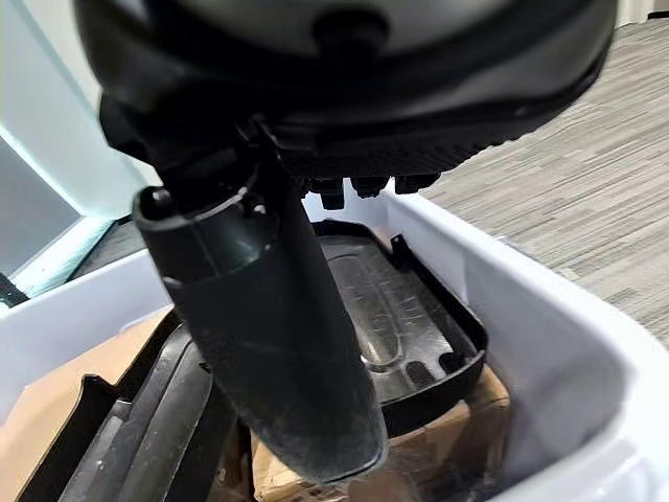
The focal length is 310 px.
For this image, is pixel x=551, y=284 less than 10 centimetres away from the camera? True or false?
false
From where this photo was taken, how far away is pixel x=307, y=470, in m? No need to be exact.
0.08
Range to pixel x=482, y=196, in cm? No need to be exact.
109
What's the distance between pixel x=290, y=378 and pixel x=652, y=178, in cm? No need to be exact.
124
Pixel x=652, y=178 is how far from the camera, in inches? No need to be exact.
35
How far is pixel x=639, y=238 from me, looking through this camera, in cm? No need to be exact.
73
